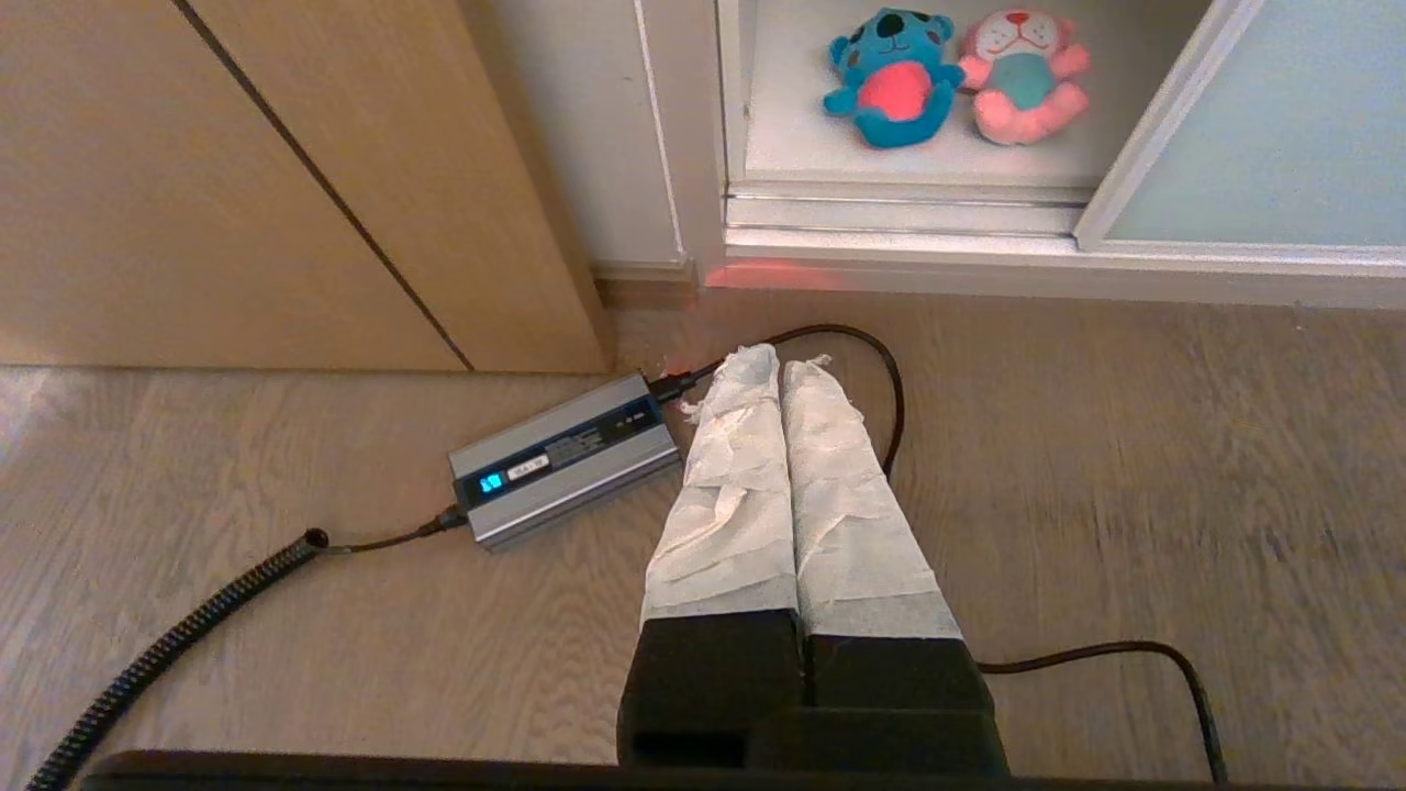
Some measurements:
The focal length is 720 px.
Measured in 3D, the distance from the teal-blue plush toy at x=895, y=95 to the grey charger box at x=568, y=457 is 53.5 centimeters.
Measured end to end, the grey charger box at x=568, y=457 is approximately 22.3 centimeters.
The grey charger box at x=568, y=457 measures 10.9 centimeters across.
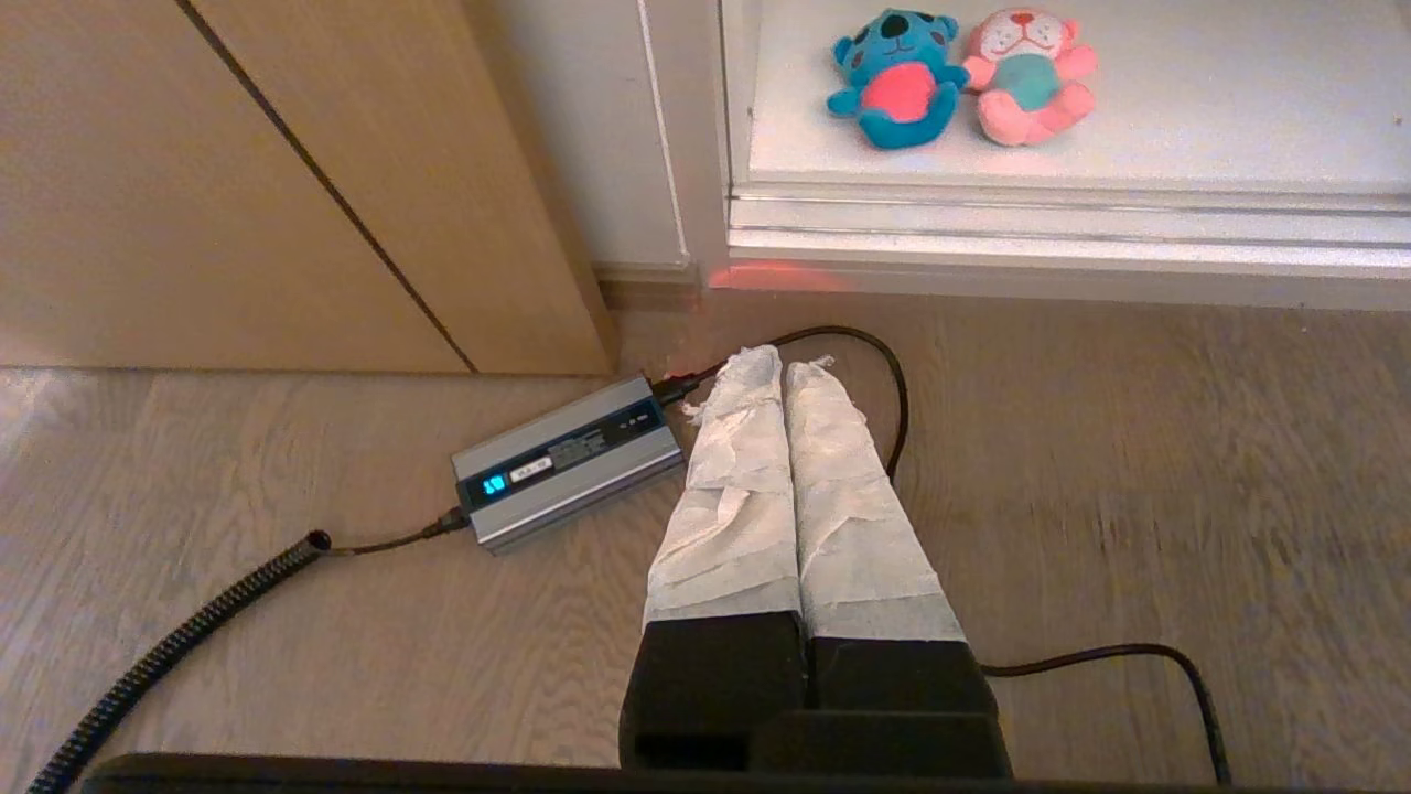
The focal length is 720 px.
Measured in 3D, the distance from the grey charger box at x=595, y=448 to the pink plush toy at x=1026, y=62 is 64.0 centimeters.
